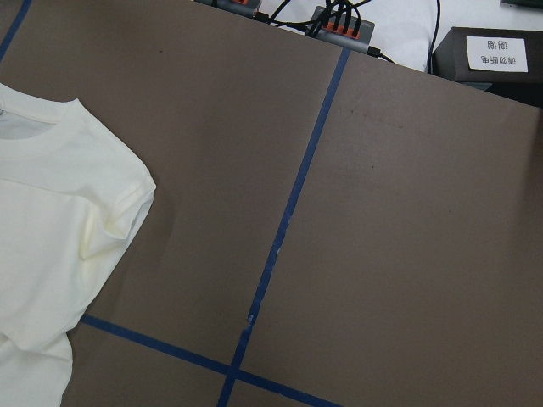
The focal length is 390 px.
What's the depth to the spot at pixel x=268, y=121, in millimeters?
468 mm
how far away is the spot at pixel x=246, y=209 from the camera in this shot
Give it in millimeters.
448 mm
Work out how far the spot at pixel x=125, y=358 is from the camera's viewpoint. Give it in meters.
0.416 m
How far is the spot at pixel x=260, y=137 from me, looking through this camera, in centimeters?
46.4 cm
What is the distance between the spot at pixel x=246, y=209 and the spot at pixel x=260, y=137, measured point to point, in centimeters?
8.7 cm
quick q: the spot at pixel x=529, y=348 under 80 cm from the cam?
yep
